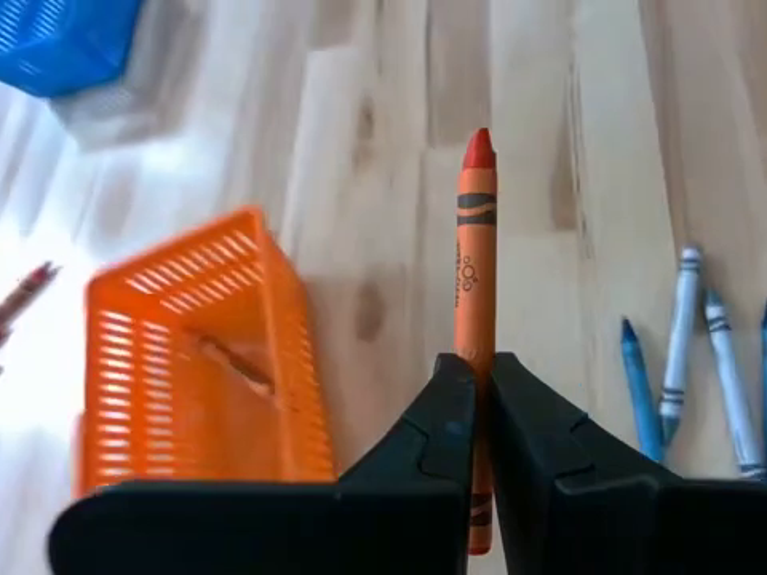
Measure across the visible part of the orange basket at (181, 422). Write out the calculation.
True size ≈ 11.3 cm
Edge pixels: (87, 356), (311, 344)
Apparent size = √((311 − 87)² + (356 − 344)²) = 224 px
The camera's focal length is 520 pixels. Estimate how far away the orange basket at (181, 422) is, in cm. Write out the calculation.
Distance = focal length × true size ÷ apparent size = 520 × 11.3 ÷ 224 = 26.2 cm
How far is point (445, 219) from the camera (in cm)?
28.9
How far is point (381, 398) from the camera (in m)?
0.265
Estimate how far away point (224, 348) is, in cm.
29.9
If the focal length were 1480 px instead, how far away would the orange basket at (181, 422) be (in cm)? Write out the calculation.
Distance = focal length × true size ÷ apparent size = 1480 × 11.3 ÷ 224 = 74.7 cm
